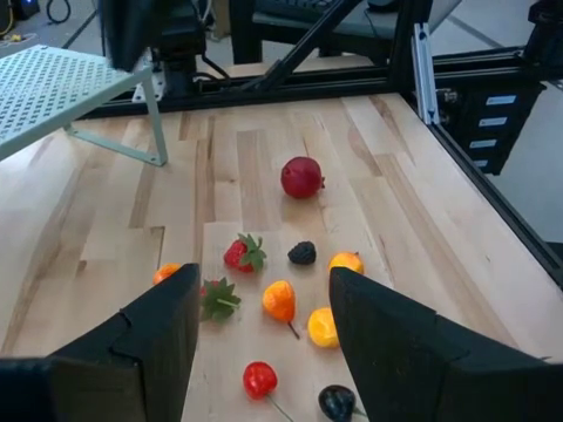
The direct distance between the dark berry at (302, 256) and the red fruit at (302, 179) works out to 10 cm.
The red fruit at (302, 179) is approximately 5 cm in width.
